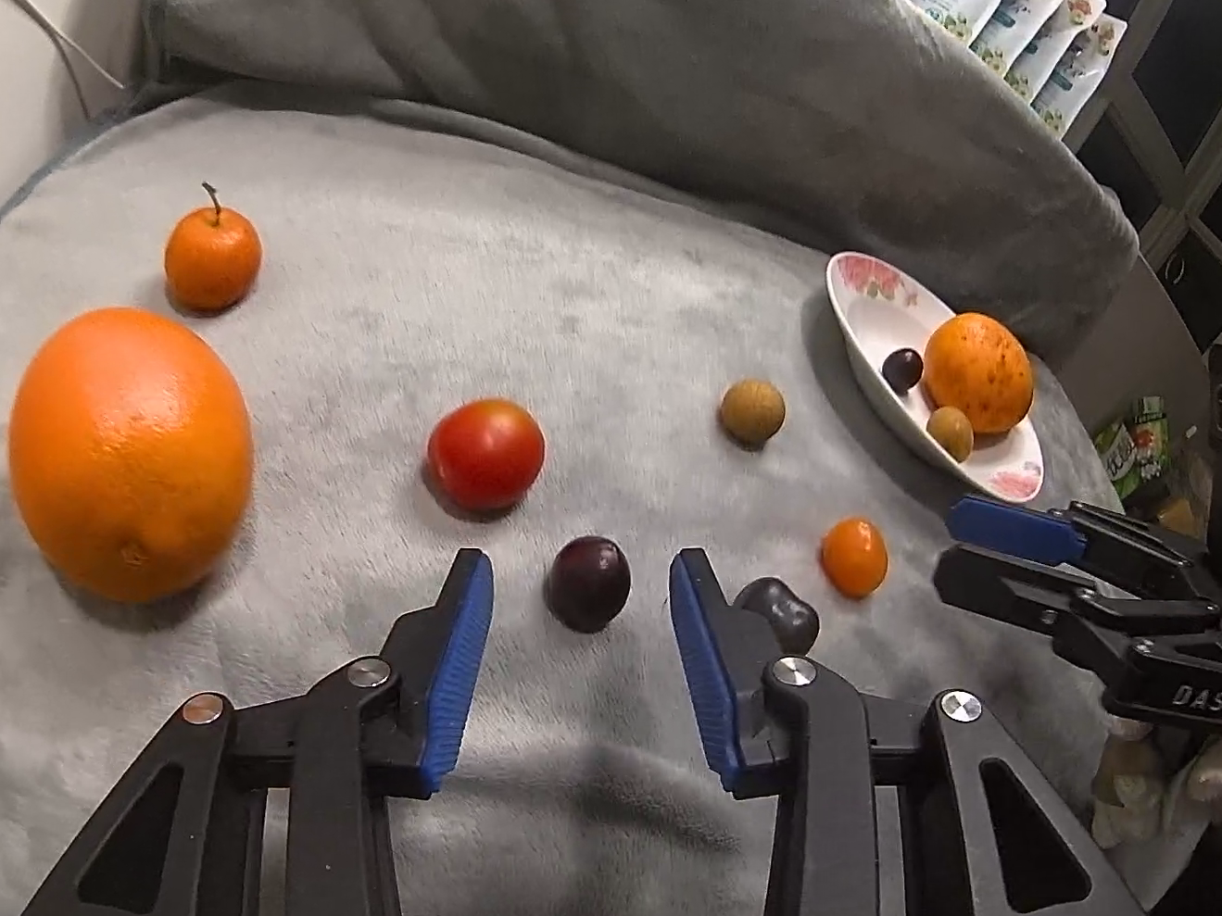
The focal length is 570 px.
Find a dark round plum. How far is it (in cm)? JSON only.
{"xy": [590, 569], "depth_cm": 13.9}
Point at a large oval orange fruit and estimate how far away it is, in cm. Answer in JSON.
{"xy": [127, 439], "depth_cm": 8.1}
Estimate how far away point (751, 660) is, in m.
0.08
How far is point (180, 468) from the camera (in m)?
0.09
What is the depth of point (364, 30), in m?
0.24
